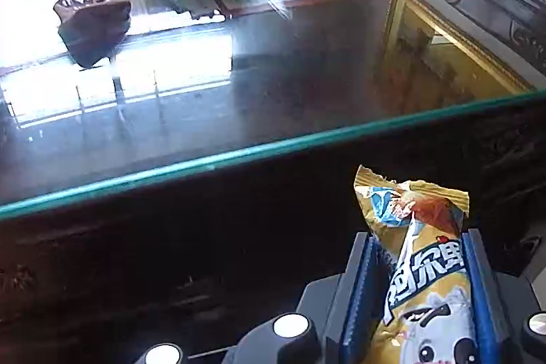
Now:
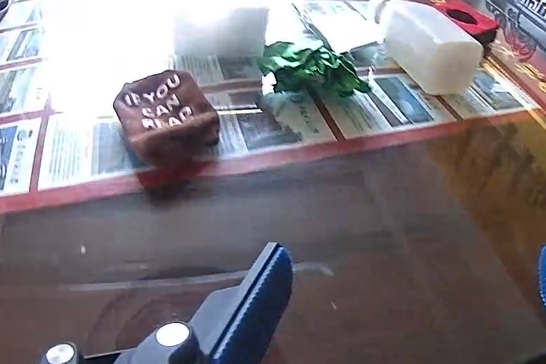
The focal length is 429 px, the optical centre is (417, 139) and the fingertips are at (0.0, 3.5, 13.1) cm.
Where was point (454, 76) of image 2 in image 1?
out of view
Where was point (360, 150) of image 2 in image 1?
[239, 14]
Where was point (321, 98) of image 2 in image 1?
out of view
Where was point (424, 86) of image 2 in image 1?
out of view
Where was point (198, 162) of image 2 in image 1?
[114, 33]
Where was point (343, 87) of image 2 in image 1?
out of view
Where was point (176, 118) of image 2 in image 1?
[99, 8]
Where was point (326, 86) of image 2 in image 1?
out of view
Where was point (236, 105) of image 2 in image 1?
[146, 0]
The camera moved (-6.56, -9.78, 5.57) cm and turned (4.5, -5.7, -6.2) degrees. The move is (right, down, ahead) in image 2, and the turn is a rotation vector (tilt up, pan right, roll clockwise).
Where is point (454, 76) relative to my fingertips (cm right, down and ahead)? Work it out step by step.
Same point in image 1: out of view, so can't triangulate
Depth by eye: about 35.7 cm
Right of the camera: about 3.1 cm
Down from the camera: about -5.4 cm
From the fingertips = (right, down, depth) - fingertips = (3.1, -5.4, 35.7) - (0.0, 3.5, 13.1) = (3.1, -8.9, 22.6) cm
Between the fingers? no
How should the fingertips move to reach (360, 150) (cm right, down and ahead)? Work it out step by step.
Same point in image 1: (239, 14)
Lens distortion: too large to triangulate
Depth by eye: about 28.8 cm
Right of the camera = (x - centre x) * depth / focal length = (360 - 417) * 28.8 / 429 = -3.8 cm
Down from the camera = (y - centre y) * depth / focal length = (150 - 139) * 28.8 / 429 = 0.7 cm
From the fingertips = (right, down, depth) - fingertips = (-3.8, 0.7, 28.8) - (0.0, 3.5, 13.1) = (-3.8, -2.8, 15.7) cm
Between the fingers? no
